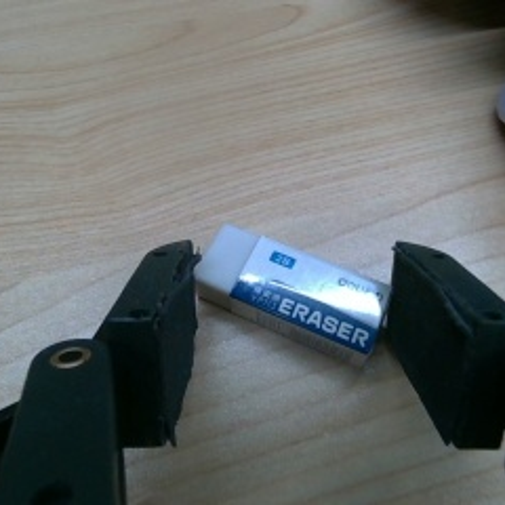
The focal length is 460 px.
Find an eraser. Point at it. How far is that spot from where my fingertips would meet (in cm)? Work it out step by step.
Where the fingertips would meet: at (289, 278), depth ≈ 11.2 cm
Eraser: at (308, 299), depth ≈ 9.0 cm
Ahead = object depth − fingertip depth = 9.0 − 11.2 = -2.2 cm
Right of the fingertips ≈ 0.1 cm
Down from the fingertips ≈ 0.3 cm
Straight-line distance = √(ahead² + right² + down²) = √((-2.2)² + 0.1² + 0.3²) = 2.2 cm
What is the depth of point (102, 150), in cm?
13.7
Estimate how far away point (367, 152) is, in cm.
13.7
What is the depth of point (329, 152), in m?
0.14
